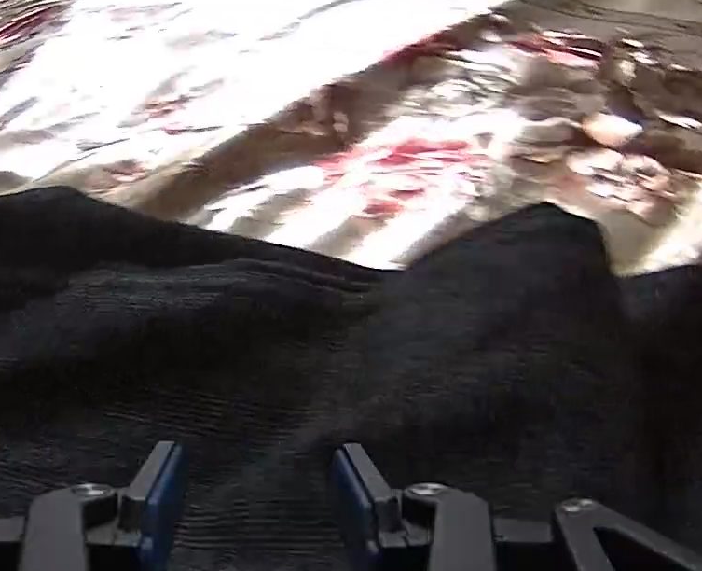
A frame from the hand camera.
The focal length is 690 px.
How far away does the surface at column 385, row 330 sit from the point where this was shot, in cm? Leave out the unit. 23.4
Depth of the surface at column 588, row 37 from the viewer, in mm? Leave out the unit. 490
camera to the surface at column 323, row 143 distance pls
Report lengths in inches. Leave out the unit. 15.2
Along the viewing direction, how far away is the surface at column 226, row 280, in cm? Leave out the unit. 26.1
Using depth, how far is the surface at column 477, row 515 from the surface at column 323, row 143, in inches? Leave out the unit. 12.5
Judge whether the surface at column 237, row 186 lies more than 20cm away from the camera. Yep.
